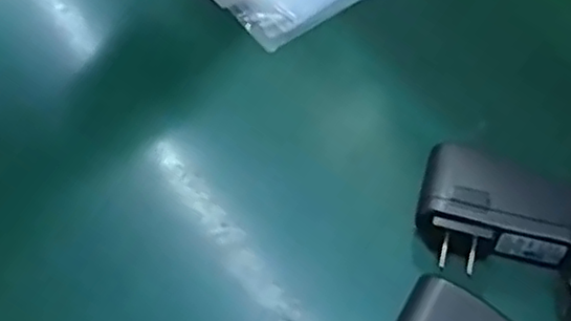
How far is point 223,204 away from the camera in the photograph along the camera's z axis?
616 mm

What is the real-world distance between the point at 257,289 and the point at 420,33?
0.851 feet

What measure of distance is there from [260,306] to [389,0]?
11.05 inches

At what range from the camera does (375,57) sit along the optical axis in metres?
0.610

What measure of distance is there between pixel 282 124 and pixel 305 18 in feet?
0.686

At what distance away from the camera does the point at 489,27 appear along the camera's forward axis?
588 mm

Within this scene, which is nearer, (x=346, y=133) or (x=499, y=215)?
(x=499, y=215)

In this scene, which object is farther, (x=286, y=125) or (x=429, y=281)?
(x=286, y=125)

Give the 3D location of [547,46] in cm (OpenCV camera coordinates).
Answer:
(21.9, -9.5, 57.2)

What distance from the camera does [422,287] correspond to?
0.323 meters

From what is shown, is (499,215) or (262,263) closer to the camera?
(499,215)

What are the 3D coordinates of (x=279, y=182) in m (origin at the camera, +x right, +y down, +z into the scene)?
(-0.005, 0.017, 0.623)

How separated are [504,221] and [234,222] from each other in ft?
1.069

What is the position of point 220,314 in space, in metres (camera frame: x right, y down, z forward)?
(-0.052, 0.121, 0.586)

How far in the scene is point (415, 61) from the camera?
1.991 ft

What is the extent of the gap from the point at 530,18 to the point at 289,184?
0.250m

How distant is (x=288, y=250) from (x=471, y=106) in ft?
0.657

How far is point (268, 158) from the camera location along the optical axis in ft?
2.042

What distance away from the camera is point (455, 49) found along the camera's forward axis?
0.600m

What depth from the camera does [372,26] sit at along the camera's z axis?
23.73 inches

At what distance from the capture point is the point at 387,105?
2.017 ft
